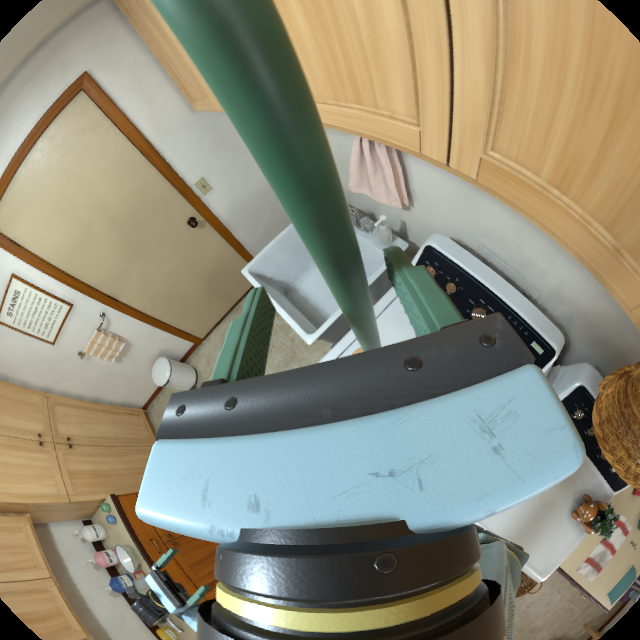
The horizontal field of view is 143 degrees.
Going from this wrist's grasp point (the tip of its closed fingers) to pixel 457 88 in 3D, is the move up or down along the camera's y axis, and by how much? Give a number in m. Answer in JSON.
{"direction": "up", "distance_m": 0.266}

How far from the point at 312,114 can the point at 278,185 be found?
0.023 meters

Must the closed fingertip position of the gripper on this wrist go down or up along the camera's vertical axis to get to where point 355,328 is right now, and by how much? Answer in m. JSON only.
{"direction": "down", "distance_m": 0.030}

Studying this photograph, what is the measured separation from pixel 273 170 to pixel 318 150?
13mm

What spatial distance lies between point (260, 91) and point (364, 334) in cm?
17.9

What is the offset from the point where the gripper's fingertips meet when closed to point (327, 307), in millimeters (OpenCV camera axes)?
(40, -49, 1322)

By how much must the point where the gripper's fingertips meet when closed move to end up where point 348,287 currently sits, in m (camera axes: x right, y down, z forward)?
(0.010, 0.008, -0.027)

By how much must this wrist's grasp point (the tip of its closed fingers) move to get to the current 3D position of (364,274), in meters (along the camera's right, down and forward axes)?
(0.019, 0.000, -0.024)

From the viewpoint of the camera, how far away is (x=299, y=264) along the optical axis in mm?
1527

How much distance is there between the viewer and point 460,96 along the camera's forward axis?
20.0 cm

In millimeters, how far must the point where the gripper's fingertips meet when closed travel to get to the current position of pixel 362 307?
27

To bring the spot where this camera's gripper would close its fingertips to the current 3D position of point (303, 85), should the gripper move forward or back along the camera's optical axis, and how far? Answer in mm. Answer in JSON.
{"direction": "back", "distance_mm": 110}

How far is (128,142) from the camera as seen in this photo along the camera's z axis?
81.2cm

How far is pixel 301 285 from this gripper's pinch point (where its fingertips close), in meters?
1.438

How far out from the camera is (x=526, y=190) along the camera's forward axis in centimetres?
23.7

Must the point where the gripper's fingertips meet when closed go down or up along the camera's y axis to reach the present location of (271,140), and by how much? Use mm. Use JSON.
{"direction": "up", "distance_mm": 19}

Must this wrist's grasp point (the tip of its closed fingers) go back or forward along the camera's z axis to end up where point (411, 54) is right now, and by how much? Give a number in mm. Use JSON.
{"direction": "forward", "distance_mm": 37}

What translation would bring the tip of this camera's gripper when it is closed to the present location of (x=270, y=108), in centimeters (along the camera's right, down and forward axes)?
(-1.4, -2.2, -11.0)

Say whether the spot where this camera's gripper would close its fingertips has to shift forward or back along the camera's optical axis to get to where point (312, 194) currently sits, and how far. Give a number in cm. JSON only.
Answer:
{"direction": "back", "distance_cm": 8.3}

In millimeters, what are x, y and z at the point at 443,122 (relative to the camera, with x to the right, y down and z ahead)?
(176, -282, 258)
